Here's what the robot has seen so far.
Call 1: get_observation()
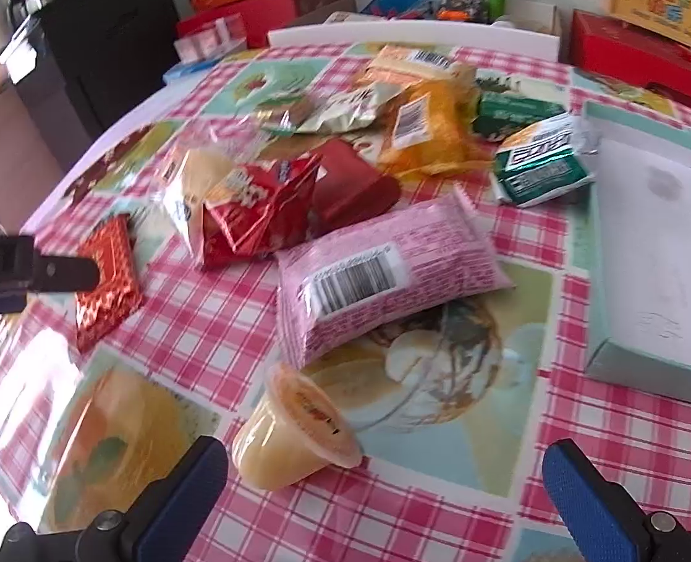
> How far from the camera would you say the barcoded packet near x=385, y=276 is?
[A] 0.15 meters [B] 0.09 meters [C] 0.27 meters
A
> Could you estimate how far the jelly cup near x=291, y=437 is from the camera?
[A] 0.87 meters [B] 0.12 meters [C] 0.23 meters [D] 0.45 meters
B
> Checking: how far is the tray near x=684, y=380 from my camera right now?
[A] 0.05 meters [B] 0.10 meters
B
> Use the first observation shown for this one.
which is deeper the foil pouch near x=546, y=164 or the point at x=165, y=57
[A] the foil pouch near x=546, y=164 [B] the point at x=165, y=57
B
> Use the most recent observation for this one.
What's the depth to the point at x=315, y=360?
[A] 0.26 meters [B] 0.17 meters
B
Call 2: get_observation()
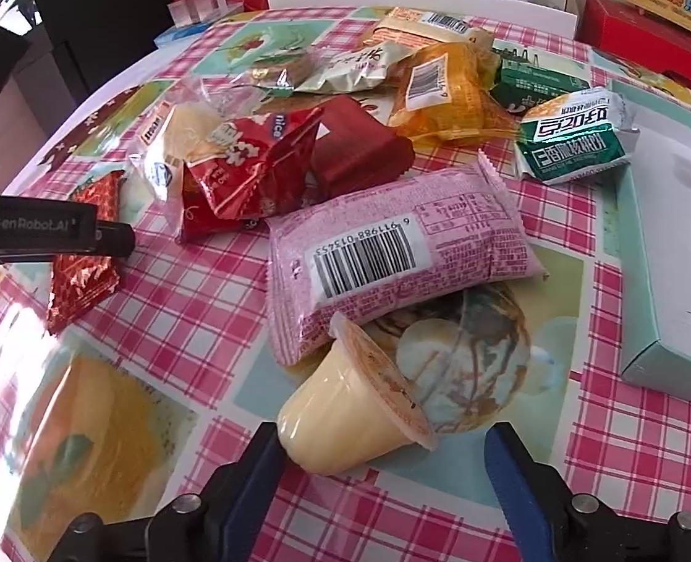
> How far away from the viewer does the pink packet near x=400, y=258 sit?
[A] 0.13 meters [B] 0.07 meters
A
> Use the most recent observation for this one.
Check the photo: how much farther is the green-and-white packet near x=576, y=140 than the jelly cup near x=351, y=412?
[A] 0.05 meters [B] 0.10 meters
A
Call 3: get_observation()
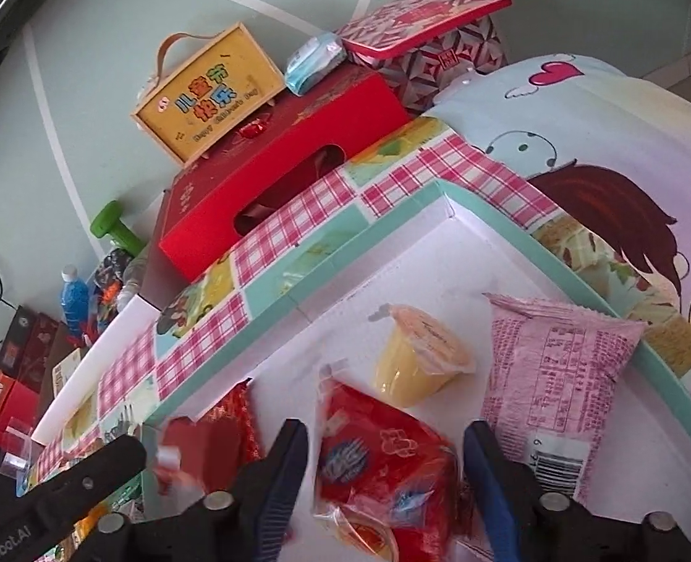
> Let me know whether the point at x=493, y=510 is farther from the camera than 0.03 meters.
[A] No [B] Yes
B
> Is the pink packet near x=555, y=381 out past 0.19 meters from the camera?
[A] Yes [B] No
B
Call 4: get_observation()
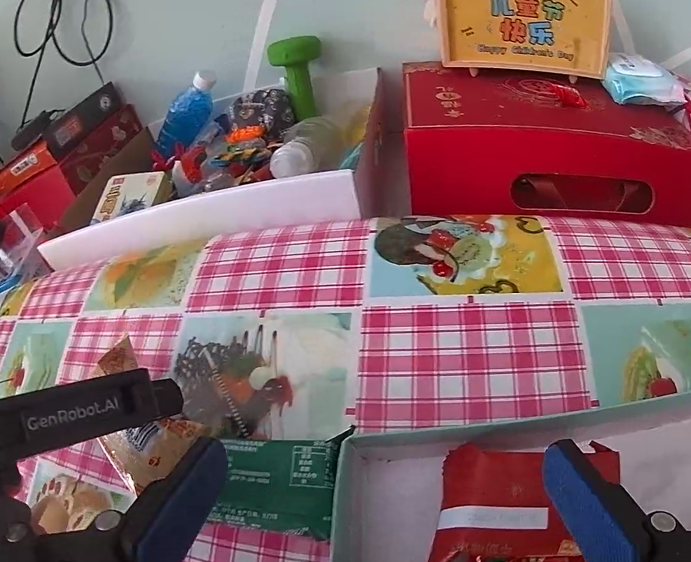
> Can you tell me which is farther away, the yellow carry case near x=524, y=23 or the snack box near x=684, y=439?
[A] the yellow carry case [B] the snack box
A
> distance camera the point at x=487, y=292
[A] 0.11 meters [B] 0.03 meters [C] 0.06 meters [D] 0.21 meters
D
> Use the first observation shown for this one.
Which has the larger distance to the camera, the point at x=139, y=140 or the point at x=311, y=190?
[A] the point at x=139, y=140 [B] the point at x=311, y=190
A
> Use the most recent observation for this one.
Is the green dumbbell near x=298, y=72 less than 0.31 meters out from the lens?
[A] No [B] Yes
A
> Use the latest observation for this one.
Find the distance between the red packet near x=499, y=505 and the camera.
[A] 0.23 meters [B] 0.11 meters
B
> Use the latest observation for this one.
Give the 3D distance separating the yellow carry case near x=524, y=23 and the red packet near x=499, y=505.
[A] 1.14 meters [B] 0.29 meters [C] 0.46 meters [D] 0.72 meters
C
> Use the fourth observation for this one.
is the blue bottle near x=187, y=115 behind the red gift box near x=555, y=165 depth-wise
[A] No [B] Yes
B
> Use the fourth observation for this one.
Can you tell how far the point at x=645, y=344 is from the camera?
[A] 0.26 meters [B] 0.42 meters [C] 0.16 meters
C
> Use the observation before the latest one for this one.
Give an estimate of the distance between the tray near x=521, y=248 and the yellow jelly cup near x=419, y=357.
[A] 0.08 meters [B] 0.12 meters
A
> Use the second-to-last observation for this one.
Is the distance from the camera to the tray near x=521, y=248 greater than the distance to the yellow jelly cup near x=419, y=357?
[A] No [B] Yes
B
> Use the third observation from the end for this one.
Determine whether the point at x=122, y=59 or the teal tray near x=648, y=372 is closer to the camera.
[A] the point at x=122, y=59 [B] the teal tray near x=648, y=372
B
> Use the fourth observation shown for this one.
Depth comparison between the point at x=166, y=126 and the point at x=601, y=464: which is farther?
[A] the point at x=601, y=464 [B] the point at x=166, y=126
B
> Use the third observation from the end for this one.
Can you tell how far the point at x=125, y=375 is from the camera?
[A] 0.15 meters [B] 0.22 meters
A
